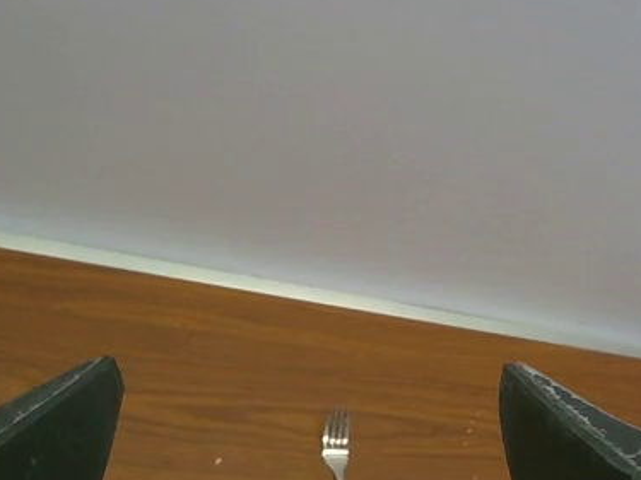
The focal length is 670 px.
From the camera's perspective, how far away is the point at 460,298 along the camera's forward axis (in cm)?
85.1

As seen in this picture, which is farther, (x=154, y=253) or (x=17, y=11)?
(x=154, y=253)

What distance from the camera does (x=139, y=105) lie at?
623 millimetres

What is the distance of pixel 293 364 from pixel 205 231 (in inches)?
6.90

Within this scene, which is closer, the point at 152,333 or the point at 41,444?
the point at 41,444

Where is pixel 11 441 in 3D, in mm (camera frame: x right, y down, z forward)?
(-46, 30, 99)

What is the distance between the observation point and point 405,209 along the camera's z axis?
733 mm

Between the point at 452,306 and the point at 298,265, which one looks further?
the point at 452,306

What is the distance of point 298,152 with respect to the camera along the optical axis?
671 millimetres

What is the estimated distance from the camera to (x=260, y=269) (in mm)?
792

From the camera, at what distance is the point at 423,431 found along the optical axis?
715mm

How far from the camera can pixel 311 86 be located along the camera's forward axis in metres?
0.616

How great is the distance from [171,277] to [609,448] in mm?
687

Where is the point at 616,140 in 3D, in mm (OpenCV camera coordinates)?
(305, -102, 679)

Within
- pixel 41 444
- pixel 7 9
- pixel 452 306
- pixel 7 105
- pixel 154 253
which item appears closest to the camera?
pixel 41 444

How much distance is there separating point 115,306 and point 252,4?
338mm

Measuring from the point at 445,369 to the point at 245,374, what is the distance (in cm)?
24.7

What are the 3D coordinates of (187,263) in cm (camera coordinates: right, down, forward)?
(-15.3, 2.8, 77.1)

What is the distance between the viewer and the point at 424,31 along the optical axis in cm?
58.1

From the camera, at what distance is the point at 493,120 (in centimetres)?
65.3

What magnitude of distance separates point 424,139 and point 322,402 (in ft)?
0.957

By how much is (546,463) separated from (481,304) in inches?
30.30

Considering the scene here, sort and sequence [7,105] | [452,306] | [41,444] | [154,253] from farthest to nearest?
[452,306] → [154,253] → [7,105] → [41,444]
